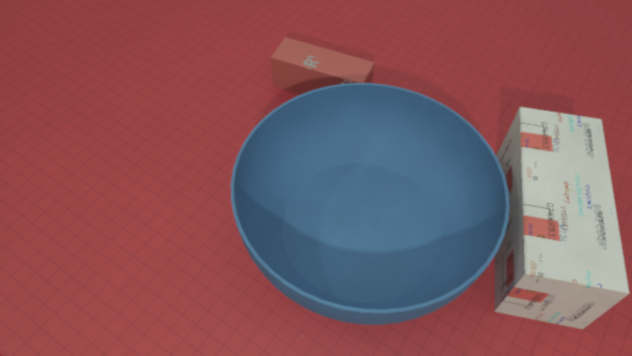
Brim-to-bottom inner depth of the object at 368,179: 5 centimeters
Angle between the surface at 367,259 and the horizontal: 0 deg
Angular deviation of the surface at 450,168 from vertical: 30 deg
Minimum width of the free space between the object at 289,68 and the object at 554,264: 9 centimeters
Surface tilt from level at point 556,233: 0 deg
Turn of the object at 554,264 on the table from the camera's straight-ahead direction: 12 deg
